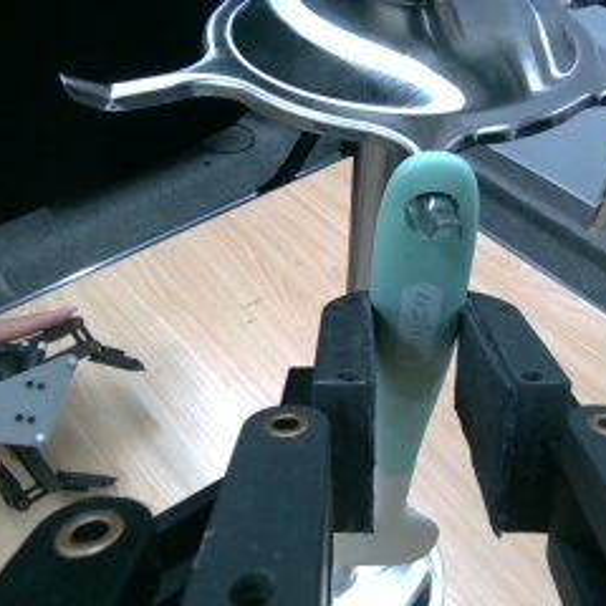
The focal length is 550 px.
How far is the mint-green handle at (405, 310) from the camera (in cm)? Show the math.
Physical size ≈ 1.6 cm
Edge pixels: (374, 306), (457, 319)
Size in pixels = √((457 − 374)² + (319 − 306)²) = 84 px
Distance = focal length × physical size ÷ size in pixels = 550 × 1.6 ÷ 84 = 10.5 cm
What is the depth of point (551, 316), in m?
0.59
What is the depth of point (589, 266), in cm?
155.8
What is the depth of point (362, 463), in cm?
7.9
